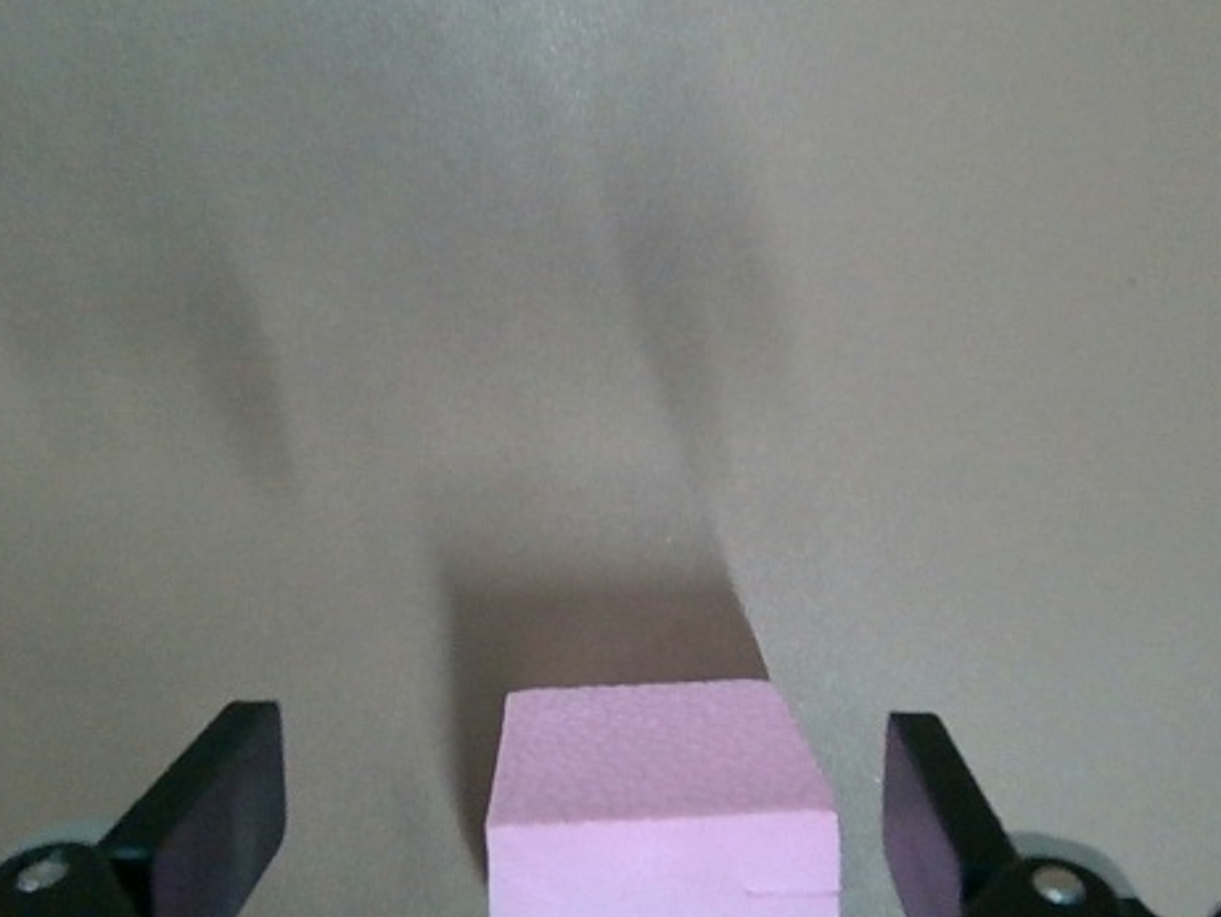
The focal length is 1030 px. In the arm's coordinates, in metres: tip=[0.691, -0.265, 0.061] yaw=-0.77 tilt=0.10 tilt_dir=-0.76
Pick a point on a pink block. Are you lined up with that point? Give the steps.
Pink block: pixel (662, 841)
Going straight down, the gripper lands at: (575, 630)
Gap right in the picture: about 0.012 m
Gap up in the picture: about -0.017 m
Picture right, in the arm's axes = (cos(yaw), sin(yaw)) = (cos(-0.77), sin(-0.77)) = (0.718, -0.696)
Picture up, in the arm's axes = (-sin(yaw), cos(yaw)) = (0.696, 0.718)
Move = gap right * picture right + gap up * picture up = 0.012 * (0.718, -0.696) + (-0.017) * (0.696, 0.718) = (-0.003, -0.021) m
Goal = tip + move = (0.691, -0.265) + (-0.003, -0.021) = (0.688, -0.286) m
Distance to move = sqrt((-0.003)^2 + (-0.021)^2) = 0.021 m
Lined up (within 0.02 m)? 0.021 >= 0.02, so no
